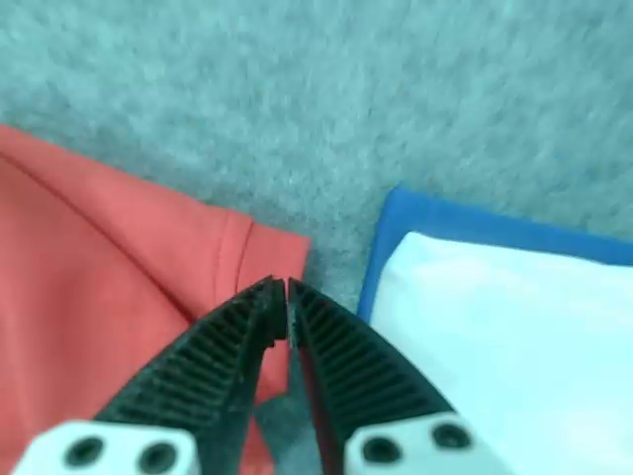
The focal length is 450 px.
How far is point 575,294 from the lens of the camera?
0.139 m

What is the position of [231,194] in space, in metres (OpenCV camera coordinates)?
(-0.026, -0.013, 0.149)

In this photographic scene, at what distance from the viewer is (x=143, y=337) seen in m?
0.140

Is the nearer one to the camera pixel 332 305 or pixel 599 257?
pixel 332 305

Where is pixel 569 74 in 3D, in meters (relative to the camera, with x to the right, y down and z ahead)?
(0.085, -0.052, 0.148)

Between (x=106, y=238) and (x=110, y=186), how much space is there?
0.053 ft

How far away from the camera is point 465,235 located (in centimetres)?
14.5

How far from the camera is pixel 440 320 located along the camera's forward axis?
13.3 centimetres

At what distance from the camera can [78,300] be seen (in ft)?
0.448

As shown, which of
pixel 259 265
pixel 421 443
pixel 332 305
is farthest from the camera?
pixel 259 265

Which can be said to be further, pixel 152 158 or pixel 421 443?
pixel 152 158

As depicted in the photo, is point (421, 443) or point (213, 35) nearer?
point (421, 443)

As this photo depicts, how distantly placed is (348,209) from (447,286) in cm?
4.2

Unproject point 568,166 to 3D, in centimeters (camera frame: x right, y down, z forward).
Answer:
(8.9, -2.3, 15.5)

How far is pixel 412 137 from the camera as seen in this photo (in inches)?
5.86

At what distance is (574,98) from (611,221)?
4.7cm

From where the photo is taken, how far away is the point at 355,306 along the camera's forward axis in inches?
6.36

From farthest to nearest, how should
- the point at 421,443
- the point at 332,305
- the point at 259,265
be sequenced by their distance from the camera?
1. the point at 259,265
2. the point at 332,305
3. the point at 421,443

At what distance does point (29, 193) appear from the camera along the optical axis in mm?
129

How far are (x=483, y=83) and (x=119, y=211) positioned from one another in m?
0.121

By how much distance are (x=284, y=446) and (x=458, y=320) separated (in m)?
0.087

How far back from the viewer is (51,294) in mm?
134

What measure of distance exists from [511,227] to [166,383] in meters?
0.114
